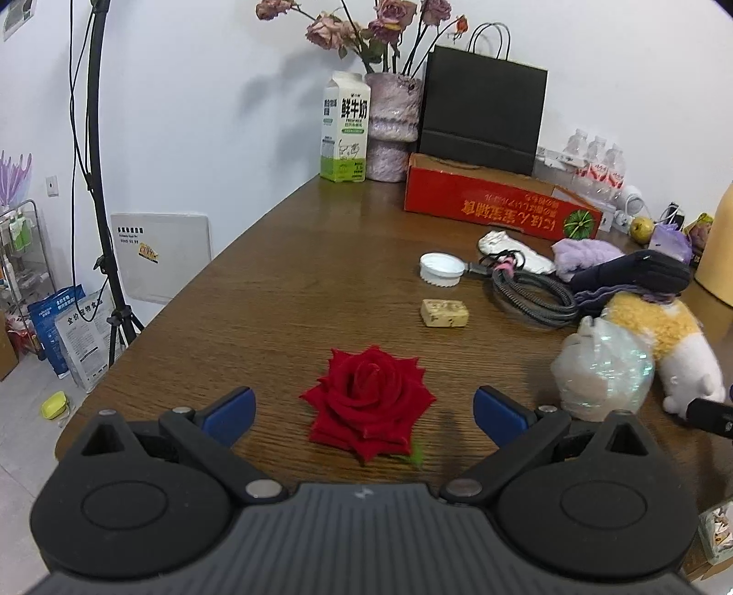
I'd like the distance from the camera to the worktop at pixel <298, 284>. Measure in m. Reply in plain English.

In camera coordinates, the worktop at pixel <298, 284> has a depth of 0.280 metres.

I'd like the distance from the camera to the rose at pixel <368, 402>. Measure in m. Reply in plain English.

In camera coordinates, the rose at pixel <368, 402> has a depth of 0.136 metres.

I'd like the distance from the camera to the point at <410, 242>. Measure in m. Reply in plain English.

In camera coordinates, the point at <410, 242> has a depth of 0.389 metres.

